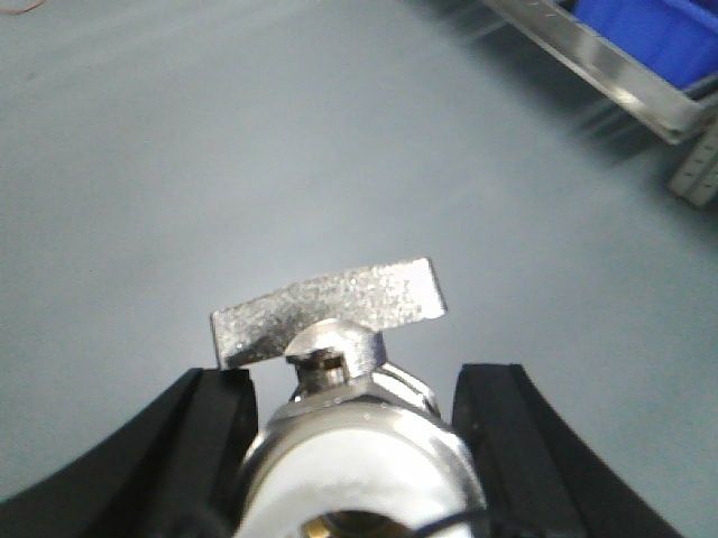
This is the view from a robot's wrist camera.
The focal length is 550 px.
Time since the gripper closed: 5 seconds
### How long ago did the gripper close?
The gripper closed 5 seconds ago.

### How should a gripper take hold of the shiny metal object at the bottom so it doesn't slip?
Grip its smooth body firmly from both sides and keep it steady.

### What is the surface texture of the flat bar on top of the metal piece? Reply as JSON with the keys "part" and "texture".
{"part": "flat bar", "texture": "rough and speckled"}

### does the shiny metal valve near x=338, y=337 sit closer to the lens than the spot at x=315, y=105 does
Yep

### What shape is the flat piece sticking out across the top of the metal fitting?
It is a roughly rectangular strip.

